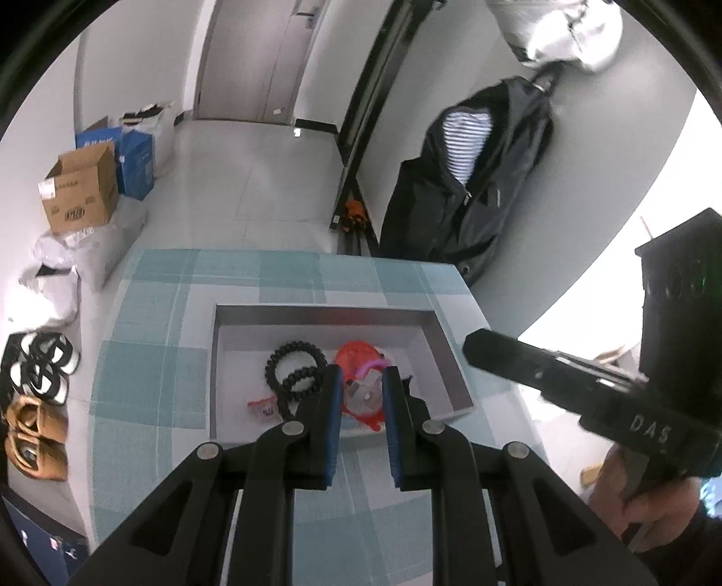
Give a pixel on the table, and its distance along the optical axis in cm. (181,361), 19.4 cm
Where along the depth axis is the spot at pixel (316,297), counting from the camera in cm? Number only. 29.0
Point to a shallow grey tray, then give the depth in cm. (325,311), 20.7 cm
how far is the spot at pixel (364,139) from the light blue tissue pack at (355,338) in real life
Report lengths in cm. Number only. Not in view
